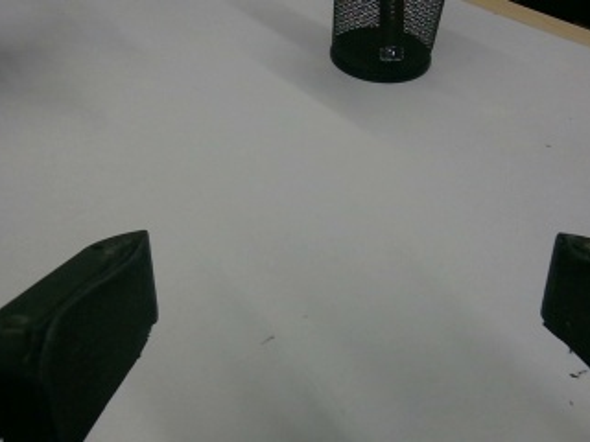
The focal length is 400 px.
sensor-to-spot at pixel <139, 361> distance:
17cm
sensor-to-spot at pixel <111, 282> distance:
7cm
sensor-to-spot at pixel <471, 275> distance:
19cm
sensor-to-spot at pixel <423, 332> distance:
17cm
